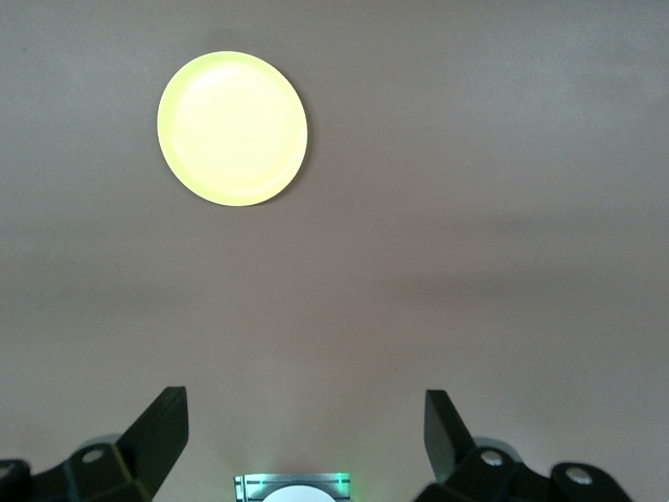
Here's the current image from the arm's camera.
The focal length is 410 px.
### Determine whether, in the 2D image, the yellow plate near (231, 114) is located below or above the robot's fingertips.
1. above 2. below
1

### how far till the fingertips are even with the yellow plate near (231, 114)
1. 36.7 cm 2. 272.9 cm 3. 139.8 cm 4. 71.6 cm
1

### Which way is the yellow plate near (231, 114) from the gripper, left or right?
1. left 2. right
1

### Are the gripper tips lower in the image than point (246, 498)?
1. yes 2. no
2

